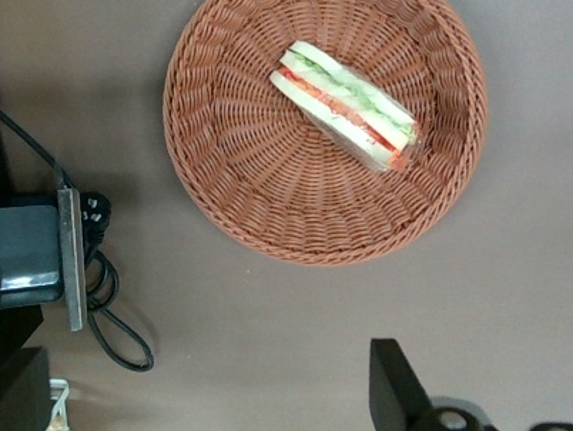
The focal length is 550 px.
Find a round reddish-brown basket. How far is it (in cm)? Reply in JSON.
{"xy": [240, 134], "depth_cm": 55.2}
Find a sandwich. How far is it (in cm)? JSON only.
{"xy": [347, 106], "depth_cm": 45.7}
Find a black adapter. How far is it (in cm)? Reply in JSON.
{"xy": [20, 249], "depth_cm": 53.9}
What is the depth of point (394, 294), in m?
0.609
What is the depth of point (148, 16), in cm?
53.8
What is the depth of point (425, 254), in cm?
59.3
